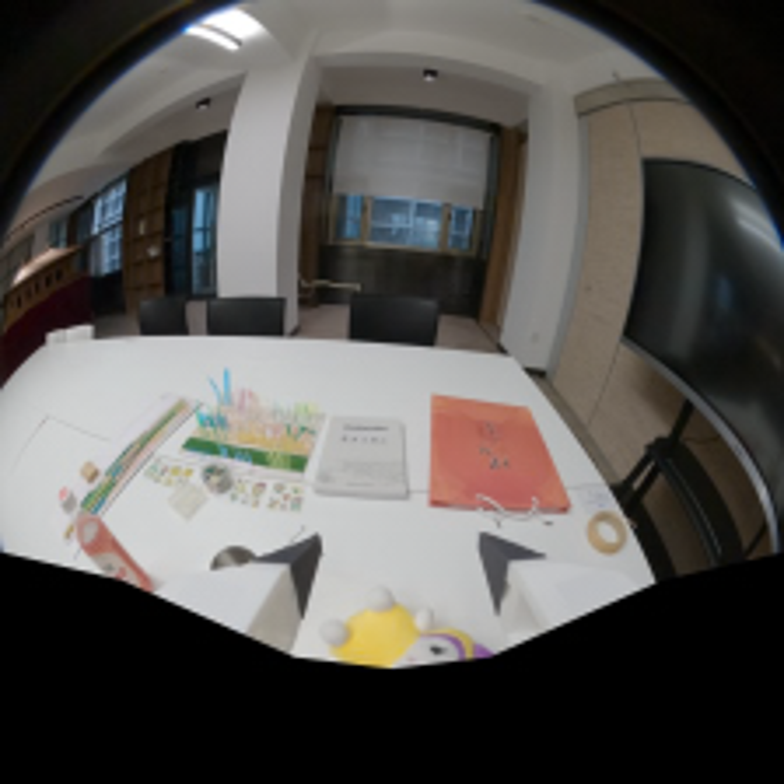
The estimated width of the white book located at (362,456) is 163 mm.
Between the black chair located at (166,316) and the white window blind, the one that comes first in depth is the black chair.
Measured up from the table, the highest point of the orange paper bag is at 20 mm.
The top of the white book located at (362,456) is 18 mm above the table.
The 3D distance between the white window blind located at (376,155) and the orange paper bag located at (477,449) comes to 4746 mm.
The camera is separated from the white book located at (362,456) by 611 mm.
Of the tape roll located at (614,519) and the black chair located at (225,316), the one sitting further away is the black chair.
